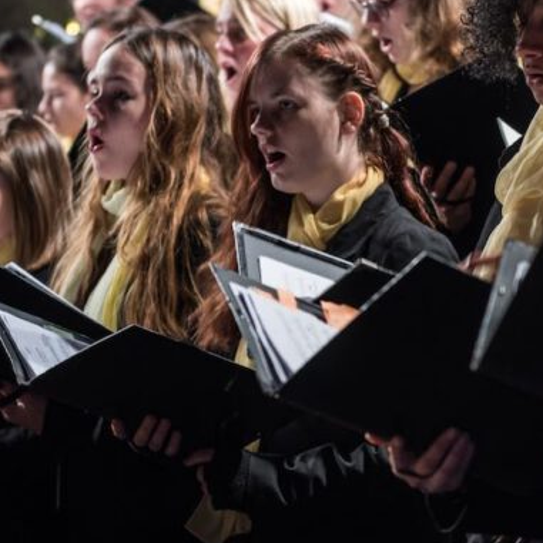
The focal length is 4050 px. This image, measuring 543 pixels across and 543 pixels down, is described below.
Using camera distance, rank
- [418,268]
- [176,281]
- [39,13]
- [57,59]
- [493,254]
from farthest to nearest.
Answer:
[39,13]
[57,59]
[176,281]
[493,254]
[418,268]

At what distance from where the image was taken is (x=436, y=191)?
6878 mm

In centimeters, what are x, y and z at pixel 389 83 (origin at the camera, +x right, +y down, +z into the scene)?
(23, -37, 790)

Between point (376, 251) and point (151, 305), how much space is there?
2.84 feet

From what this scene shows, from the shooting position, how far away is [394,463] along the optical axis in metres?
4.59

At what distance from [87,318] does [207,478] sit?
0.28 metres

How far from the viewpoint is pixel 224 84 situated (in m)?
8.11

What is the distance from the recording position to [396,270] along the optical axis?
5.71 metres

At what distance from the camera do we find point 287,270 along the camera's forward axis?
5.15 m

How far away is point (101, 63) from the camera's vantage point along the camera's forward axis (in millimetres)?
7048

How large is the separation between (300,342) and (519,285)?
697 millimetres

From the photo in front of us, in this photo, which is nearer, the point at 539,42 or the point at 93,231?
the point at 539,42

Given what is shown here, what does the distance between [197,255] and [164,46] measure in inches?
19.8

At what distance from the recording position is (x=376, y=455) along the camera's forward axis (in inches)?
217

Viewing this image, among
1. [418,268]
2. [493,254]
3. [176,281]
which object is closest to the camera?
[418,268]

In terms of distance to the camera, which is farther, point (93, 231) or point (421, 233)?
point (93, 231)

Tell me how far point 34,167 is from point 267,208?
1.63 meters

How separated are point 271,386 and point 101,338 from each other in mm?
868

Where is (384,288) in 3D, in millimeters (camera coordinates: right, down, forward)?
(115, 18, 4151)

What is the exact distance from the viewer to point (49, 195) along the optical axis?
781 cm

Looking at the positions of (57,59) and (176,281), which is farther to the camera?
(57,59)

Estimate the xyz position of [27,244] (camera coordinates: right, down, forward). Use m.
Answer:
(-0.47, -0.05, 7.77)

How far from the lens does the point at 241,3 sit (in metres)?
7.95
